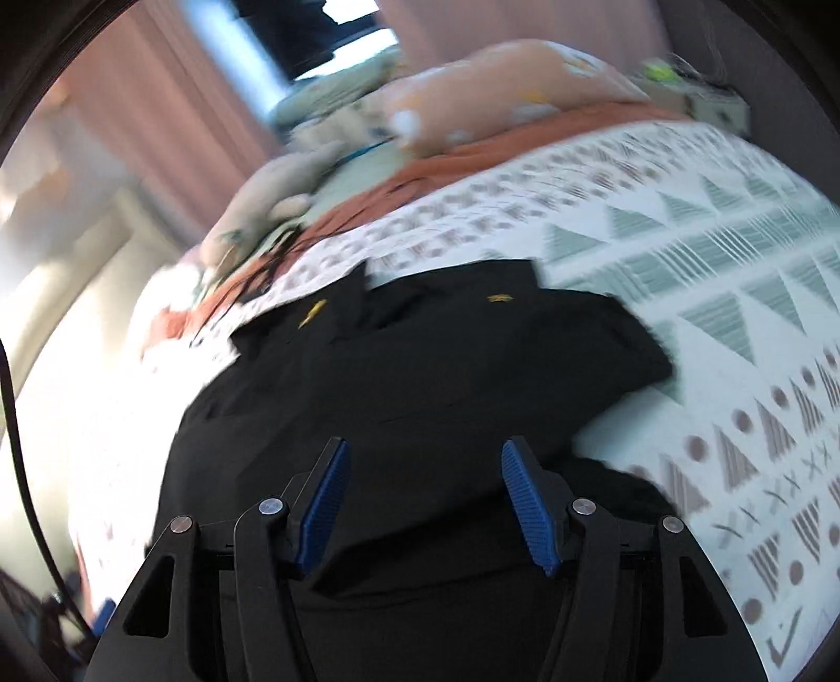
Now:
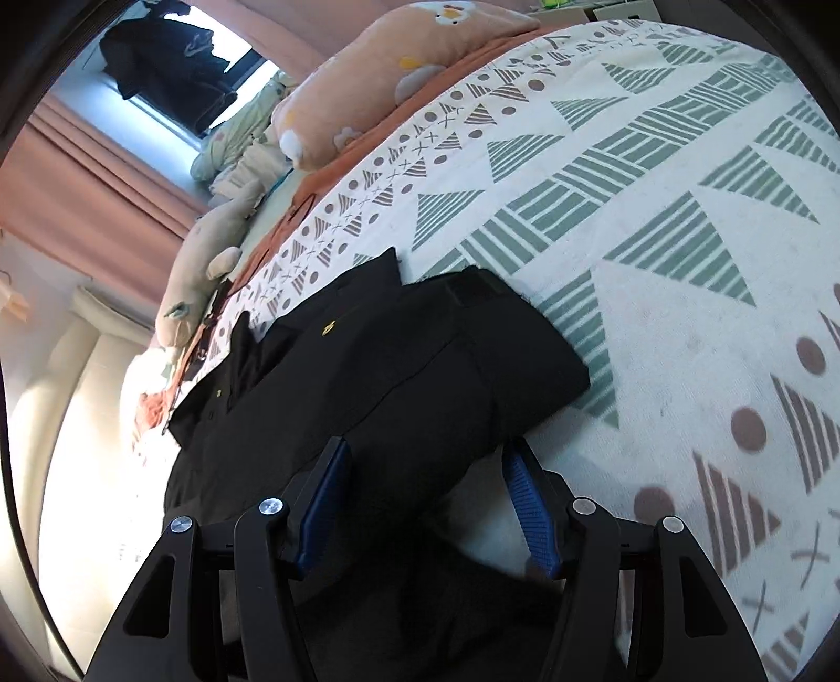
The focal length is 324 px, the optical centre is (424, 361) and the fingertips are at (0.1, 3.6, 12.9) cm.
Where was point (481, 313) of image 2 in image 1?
[624, 324]
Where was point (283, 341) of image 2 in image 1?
[412, 297]
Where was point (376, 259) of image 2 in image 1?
[519, 260]
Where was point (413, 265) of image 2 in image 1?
[550, 276]
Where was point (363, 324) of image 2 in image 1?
[535, 309]
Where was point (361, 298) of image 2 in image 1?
[522, 285]
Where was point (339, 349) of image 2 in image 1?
[508, 321]
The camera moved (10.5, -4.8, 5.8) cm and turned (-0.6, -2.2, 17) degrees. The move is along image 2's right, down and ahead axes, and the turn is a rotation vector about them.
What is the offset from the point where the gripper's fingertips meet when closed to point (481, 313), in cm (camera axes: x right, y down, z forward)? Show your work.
Same point in image 1: (624, 324)
Lens distortion: too large to triangulate
Depth by eye ≈ 13.6 cm
Right of the camera = (x − centre x) × depth / focal length = (481 − 424) × 13.6 / 324 = 2.4 cm
Down from the camera = (y − centre y) × depth / focal length = (313 − 361) × 13.6 / 324 = -2.0 cm
From the fingertips = (right, down, depth) − fingertips = (2.4, -2.0, 13.6) − (0.1, 3.6, 12.9) = (2.3, -5.6, 0.7) cm
If I closed now, would that point be between the fingertips? no
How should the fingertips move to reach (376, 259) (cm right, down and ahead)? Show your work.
Same point in image 1: (519, 260)
Lens distortion: small
Corrected for the turn = (519, 260) rotated by (0.6, 2.2, -17) degrees = (498, 230)
Parallax in x = 498 − 376 = 122 px
Pixels from centre = 498 − 424 = 74 px
Depth = (focal length × move right − pixels from centre × move ahead) / parallax = (324 × 10.5 − 74 × 5.8) / 122 = (3402 − 429.2) / 122 = 2972.8 / 122 = 24.4 cm
Right of the camera ≈ -3.8 cm
Down from the camera ≈ -8.0 cm
From the fingertips = (right, down, depth) − fingertips = (-3.8, -8.0, 24.4) − (0.1, 3.6, 12.9) = (-3.9, -11.6, 11.5) cm
If I closed now, would that point be between the fingertips? no
